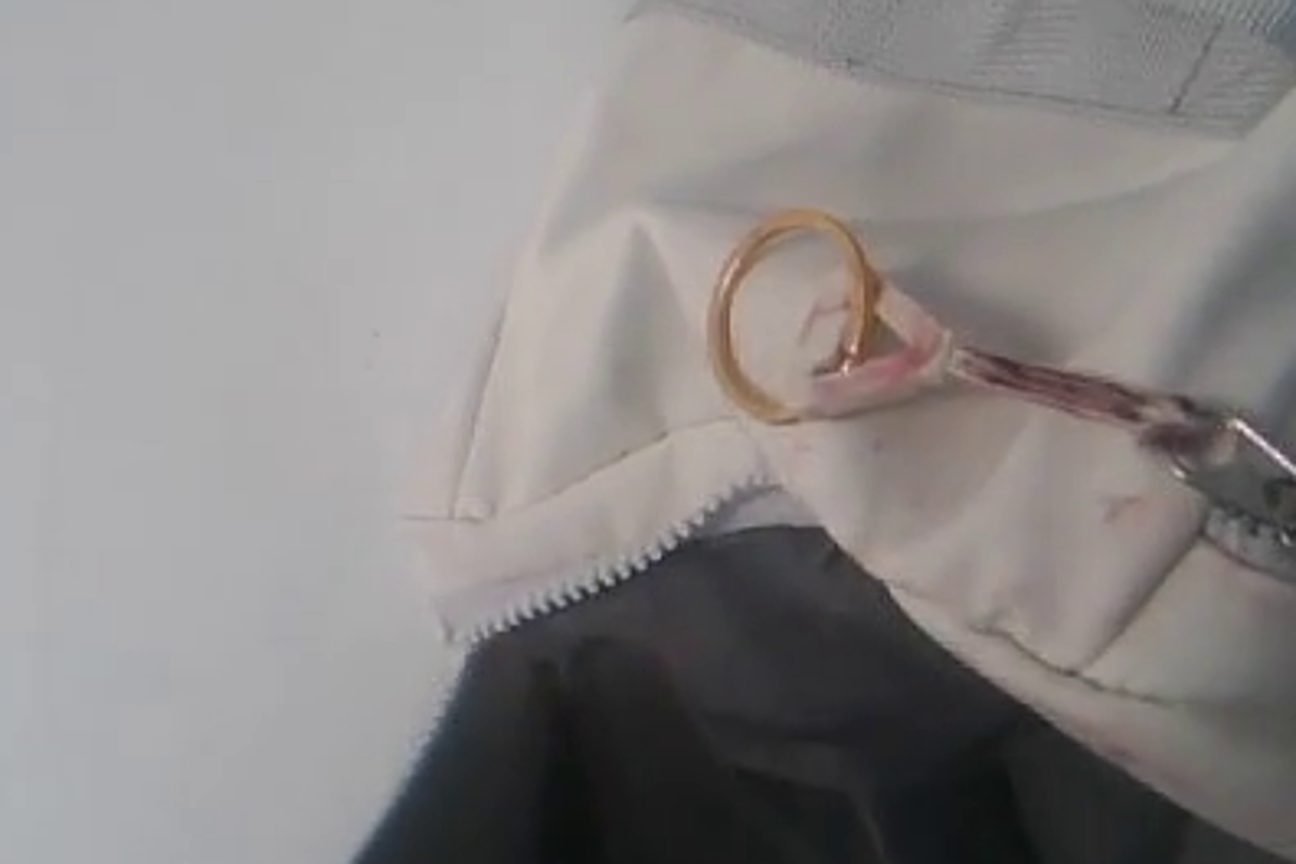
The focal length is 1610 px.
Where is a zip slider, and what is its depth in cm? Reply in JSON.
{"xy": [1215, 456], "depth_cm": 19.8}
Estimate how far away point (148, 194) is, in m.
0.344
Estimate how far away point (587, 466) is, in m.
0.304
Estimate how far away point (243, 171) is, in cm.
34.6
